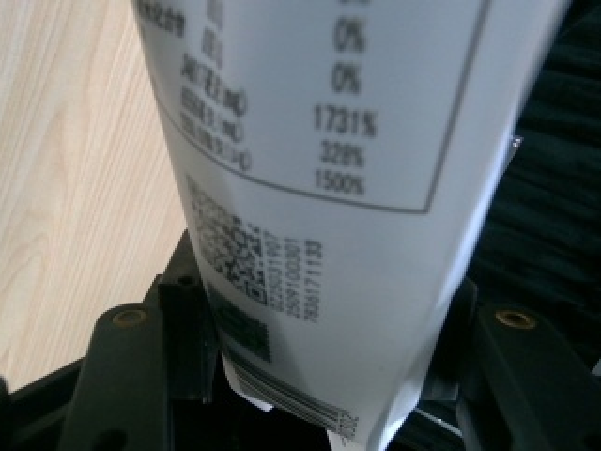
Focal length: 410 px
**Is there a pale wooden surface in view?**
Yes, a pale wood-grain surface is visible on the left.

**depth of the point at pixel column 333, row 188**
The depth of the point at pixel column 333, row 188 is 0.053 metres.

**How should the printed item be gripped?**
Grip it gently but securely by its sides, so it isn't crushed or dropped.

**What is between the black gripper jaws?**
A white package with printed labelling is between the jaws.

